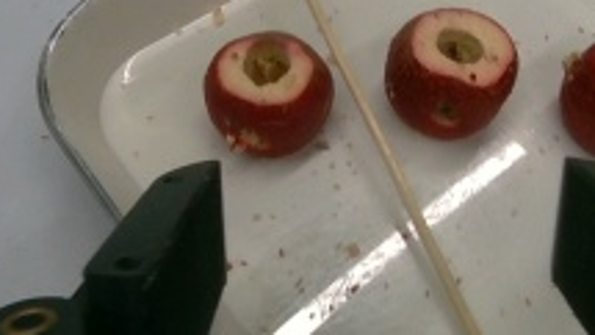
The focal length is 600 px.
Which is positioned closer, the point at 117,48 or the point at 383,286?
the point at 383,286

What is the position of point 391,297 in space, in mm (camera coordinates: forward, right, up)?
(127, 20, -28)

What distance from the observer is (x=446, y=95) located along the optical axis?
130 mm

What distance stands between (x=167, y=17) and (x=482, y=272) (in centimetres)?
10.2

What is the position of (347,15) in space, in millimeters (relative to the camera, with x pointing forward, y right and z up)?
(166, 14, 42)

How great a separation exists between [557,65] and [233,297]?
103 mm

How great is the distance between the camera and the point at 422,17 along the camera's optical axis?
0.137m

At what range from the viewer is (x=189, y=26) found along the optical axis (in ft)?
0.537

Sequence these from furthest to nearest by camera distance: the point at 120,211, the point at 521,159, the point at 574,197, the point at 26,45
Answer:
1. the point at 26,45
2. the point at 521,159
3. the point at 120,211
4. the point at 574,197

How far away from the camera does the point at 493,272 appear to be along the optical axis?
0.425 ft

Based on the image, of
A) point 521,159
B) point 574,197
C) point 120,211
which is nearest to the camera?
point 574,197

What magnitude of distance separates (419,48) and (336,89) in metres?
0.028

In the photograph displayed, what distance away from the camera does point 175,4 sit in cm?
15.9

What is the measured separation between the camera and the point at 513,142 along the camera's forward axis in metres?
0.145

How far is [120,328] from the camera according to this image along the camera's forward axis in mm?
64

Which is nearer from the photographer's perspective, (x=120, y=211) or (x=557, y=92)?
(x=120, y=211)

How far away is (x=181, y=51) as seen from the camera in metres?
0.160

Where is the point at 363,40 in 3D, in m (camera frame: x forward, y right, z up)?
(0.161, 0.018, 0.034)

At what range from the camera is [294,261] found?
131 millimetres

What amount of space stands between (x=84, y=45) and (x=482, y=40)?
0.309 feet

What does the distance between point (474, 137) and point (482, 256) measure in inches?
1.22

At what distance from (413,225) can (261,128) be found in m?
0.040

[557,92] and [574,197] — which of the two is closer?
[574,197]
